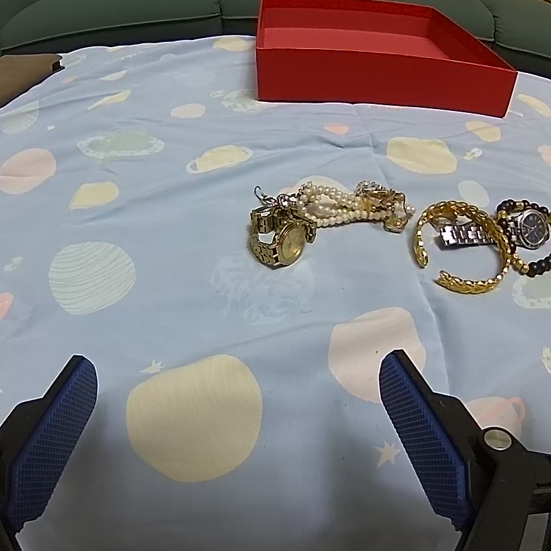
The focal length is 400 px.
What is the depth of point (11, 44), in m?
0.942
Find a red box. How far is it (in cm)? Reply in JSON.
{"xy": [417, 68], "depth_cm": 28.5}
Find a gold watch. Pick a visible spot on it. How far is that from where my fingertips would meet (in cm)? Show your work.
Where the fingertips would meet: at (240, 358), depth ≈ 13.1 cm
Gold watch: at (291, 231), depth ≈ 20.1 cm
Forward = object depth − fingertip depth = 20.1 − 13.1 = 7.0 cm
Right of the fingertips ≈ 2.5 cm
Down from the fingertips ≈ -4.6 cm
Total distance = √(forward² + right² + down²) = √(7.0² + 2.5² + (-4.6)²) = 8.7 cm
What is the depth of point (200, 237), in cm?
21.9
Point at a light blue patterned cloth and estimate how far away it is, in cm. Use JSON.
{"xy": [237, 506], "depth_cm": 12.5}
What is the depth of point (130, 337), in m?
0.178
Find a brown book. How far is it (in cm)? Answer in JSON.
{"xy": [8, 77], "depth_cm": 41.9}
